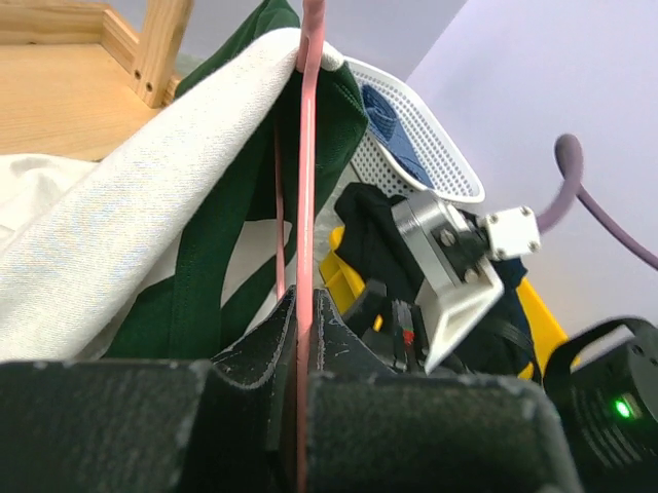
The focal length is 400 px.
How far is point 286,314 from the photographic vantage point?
0.365 feet

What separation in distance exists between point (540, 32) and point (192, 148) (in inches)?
30.34

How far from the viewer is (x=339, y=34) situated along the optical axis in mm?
743

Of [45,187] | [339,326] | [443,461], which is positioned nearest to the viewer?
[443,461]

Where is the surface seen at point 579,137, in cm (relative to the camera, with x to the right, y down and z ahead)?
(40.8, -18.2, 64.5)

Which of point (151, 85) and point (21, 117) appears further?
point (151, 85)

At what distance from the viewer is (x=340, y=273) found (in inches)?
18.01

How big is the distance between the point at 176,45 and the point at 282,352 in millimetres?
486

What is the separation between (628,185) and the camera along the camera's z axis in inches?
23.54

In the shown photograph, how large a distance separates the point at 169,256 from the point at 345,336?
3.52 inches

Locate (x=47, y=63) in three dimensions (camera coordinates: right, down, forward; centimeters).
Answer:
(-32.6, -21.7, 46.4)

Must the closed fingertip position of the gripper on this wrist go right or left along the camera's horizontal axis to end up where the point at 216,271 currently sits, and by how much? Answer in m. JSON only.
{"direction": "left", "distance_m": 0.041}

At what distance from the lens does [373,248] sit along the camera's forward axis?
0.44 metres

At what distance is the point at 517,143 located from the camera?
2.366ft

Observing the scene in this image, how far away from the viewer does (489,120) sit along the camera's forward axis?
2.493 ft

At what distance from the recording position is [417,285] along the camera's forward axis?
1.413 ft

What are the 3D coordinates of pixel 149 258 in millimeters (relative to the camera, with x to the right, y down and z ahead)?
(-58, 3, 132)

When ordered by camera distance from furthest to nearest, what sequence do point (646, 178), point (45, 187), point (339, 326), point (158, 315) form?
1. point (646, 178)
2. point (45, 187)
3. point (158, 315)
4. point (339, 326)

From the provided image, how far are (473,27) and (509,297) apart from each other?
549mm

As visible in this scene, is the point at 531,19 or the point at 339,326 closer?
the point at 339,326

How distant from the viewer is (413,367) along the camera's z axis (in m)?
0.17

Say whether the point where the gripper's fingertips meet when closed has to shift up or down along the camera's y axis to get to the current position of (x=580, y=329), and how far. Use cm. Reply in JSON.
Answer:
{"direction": "down", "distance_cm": 11.4}

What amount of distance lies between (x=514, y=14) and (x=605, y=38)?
0.17 m

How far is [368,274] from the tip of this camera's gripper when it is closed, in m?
0.29

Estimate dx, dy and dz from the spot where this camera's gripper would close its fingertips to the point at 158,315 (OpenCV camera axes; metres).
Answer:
(-0.062, 0.009, 0.012)

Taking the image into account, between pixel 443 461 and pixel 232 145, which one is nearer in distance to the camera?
pixel 443 461
